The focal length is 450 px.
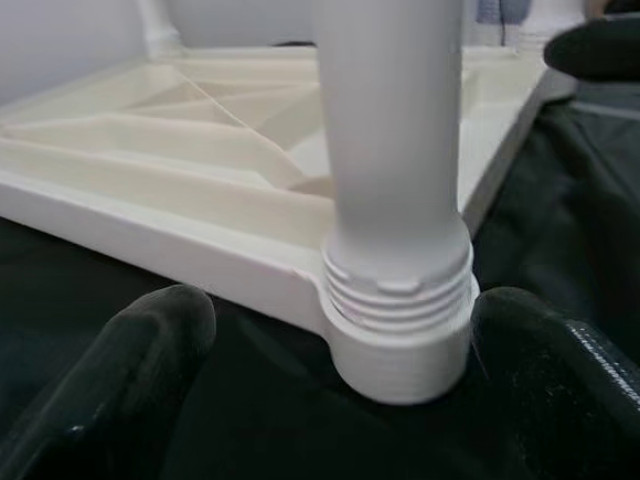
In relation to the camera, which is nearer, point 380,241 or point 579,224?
point 380,241

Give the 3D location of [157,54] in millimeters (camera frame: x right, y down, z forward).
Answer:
(-224, -256, 620)

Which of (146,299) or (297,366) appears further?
(297,366)

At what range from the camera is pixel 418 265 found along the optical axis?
0.13 m

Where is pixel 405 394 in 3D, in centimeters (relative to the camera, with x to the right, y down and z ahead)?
(2.9, 5.2, 15.2)

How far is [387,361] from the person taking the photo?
0.467ft

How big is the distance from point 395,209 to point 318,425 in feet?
0.28

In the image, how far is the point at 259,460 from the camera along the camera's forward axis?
15.0 cm

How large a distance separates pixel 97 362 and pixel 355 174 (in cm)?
7.8

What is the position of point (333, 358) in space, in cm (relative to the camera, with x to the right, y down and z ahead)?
(0.5, 4.3, 16.5)

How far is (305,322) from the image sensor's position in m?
0.18

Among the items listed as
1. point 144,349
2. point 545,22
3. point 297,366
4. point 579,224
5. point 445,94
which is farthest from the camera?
point 545,22

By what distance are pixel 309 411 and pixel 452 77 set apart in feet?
0.40

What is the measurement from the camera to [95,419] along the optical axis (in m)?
0.06

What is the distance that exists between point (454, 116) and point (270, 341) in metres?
0.12

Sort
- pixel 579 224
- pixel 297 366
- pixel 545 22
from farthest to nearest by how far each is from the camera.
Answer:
pixel 545 22, pixel 579 224, pixel 297 366

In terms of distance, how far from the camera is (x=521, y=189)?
1.022ft

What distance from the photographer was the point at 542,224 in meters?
0.27

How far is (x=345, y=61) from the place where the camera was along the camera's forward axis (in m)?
0.10

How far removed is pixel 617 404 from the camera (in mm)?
61

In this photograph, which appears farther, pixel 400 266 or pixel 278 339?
pixel 278 339

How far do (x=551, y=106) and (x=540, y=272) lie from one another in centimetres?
25.5
